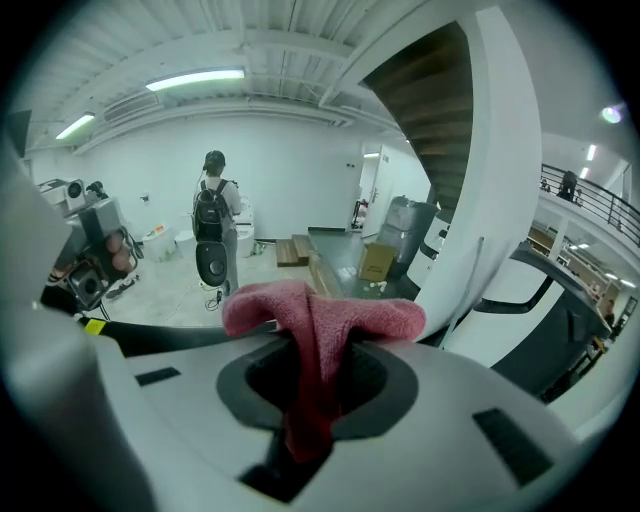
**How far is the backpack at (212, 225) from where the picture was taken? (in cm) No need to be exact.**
125 cm.

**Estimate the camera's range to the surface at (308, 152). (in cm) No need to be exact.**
259 cm.

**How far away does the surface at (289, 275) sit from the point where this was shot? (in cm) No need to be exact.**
232 cm.

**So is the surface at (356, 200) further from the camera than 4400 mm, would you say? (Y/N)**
N.

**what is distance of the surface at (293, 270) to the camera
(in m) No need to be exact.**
2.44 m.

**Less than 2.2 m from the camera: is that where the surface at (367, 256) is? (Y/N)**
Y.

